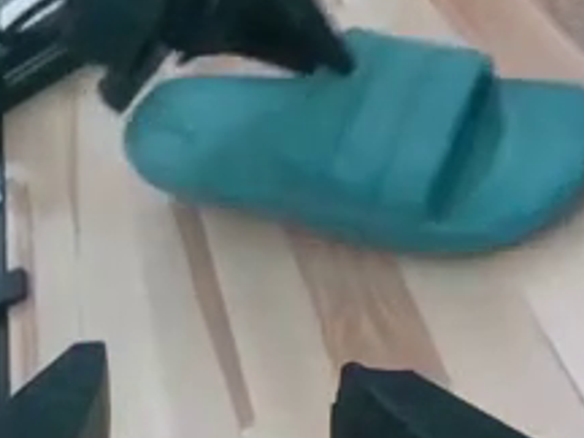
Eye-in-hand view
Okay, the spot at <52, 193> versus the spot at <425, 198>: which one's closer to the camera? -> Comparing the spot at <52, 193> with the spot at <425, 198>, the nearer to the camera is the spot at <425, 198>.
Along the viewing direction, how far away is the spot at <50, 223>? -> From where the picture was taken, the spot at <50, 223> is about 0.587 meters away.
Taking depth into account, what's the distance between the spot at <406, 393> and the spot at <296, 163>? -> The estimated distance from the spot at <296, 163> to the spot at <406, 393> is 0.360 meters.
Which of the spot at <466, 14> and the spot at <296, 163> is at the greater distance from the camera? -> Of the spot at <466, 14> and the spot at <296, 163>, the one sitting further away is the spot at <466, 14>.
